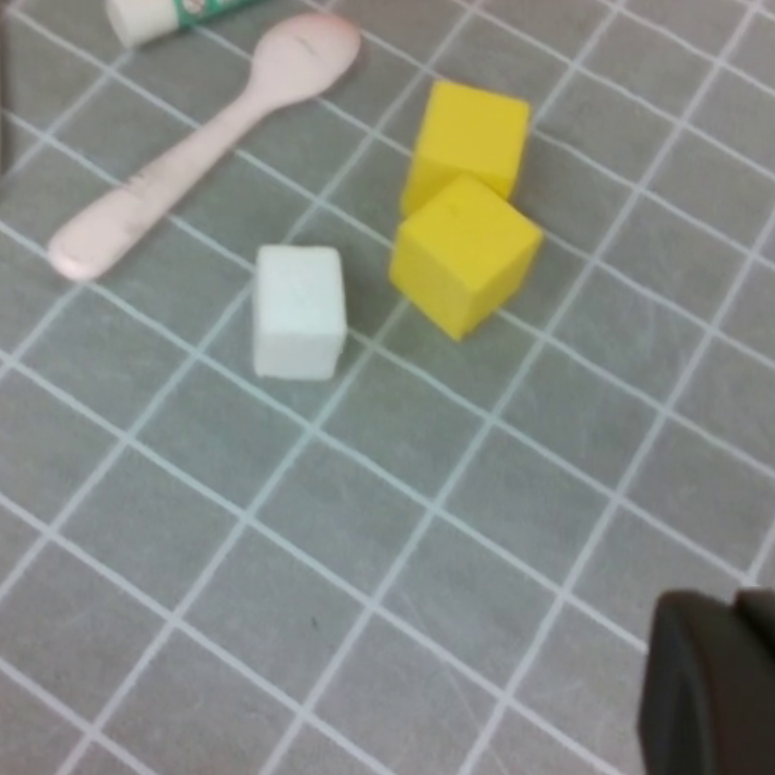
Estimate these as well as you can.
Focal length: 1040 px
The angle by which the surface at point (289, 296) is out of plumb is 88 degrees.
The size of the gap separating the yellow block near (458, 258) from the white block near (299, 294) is 0.9 in.
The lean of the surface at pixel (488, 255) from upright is 88 degrees.
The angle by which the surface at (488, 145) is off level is 2 degrees.
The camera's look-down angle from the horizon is 64 degrees.
